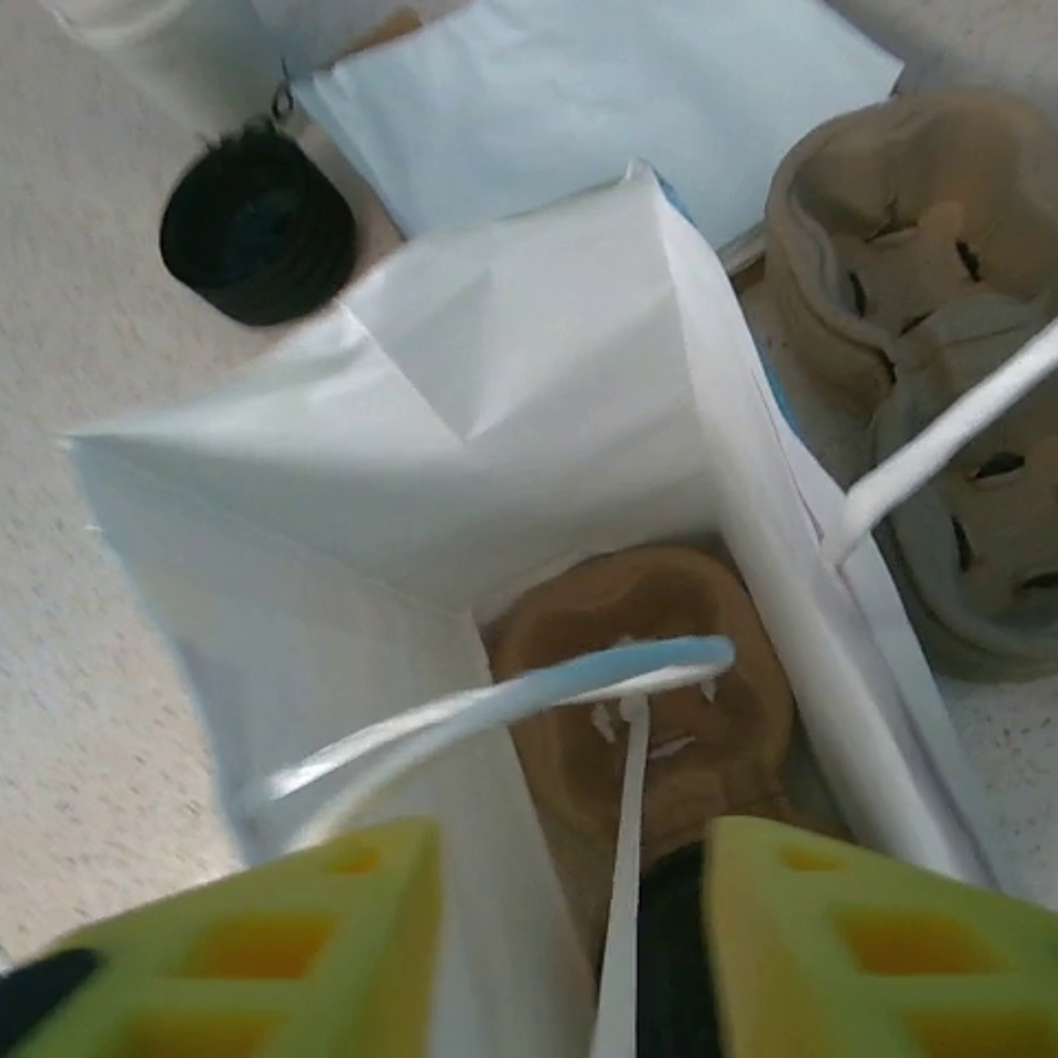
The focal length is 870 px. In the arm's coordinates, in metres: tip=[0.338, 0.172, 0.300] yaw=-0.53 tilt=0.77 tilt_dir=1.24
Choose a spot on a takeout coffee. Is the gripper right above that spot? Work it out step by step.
Takeout coffee: pixel (671, 970)
Going straight down, the gripper lands at: (704, 813)
Error right in the picture ≈ -0.007 m
Error up in the picture ≈ -0.042 m
Picture right, in the arm's axes = (cos(yaw), sin(yaw)) = (cos(-0.53), sin(-0.53)) = (0.863, -0.506)
Picture up, in the arm's axes = (-sin(yaw), cos(yaw)) = (0.506, 0.863)
Move = error right · picture right + error up · picture up = -0.007 · (0.863, -0.506) + (-0.042) · (0.506, 0.863) = (-0.027, -0.033) m
New position = tip + move = (0.338, 0.172) + (-0.027, -0.033) = (0.311, 0.139) m
Distance to move = √((-0.027)² + (-0.033)²) = 0.043 m
Lined up (within 0.02 m)? 0.043 ≥ 0.02, so no
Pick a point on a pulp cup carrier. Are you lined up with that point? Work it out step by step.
Pulp cup carrier: pixel (616, 600)
Going straight down, the gripper lands at: (704, 813)
Error right in the picture ≈ -0.030 m
Error up in the picture ≈ 0.085 m
Picture right, in the arm's axes = (cos(yaw), sin(yaw)) = (cos(-0.53), sin(-0.53)) = (0.863, -0.506)
Picture up, in the arm's axes = (-sin(yaw), cos(yaw)) = (0.506, 0.863)
Move = error right · picture right + error up · picture up = -0.030 · (0.863, -0.506) + 0.085 · (0.506, 0.863) = (0.017, 0.089) m
New position = tip + move = (0.338, 0.172) + (0.017, 0.089) = (0.355, 0.261) m
Distance to move = √(0.017² + 0.089²) = 0.091 m
Lined up (within 0.02 m)? 0.091 ≥ 0.02, so no
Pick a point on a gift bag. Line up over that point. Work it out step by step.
Gift bag: pixel (516, 419)
Going straight down, the gripper lands at: (704, 813)
Error right in the picture ≈ -0.027 m
Error up in the picture ≈ 0.087 m
Picture right, in the arm's axes = (cos(yaw), sin(yaw)) = (cos(-0.53), sin(-0.53)) = (0.863, -0.506)
Picture up, in the arm's axes = (-sin(yaw), cos(yaw)) = (0.506, 0.863)
Move = error right · picture right + error up · picture up = -0.027 · (0.863, -0.506) + 0.087 · (0.506, 0.863) = (0.021, 0.089) m
New position = tip + move = (0.338, 0.172) + (0.021, 0.089) = (0.359, 0.261) m
Distance to move = √(0.021² + 0.089²) = 0.091 m
Lined up to begin with (within 0.02 m)? 0.091 ≥ 0.02, so no
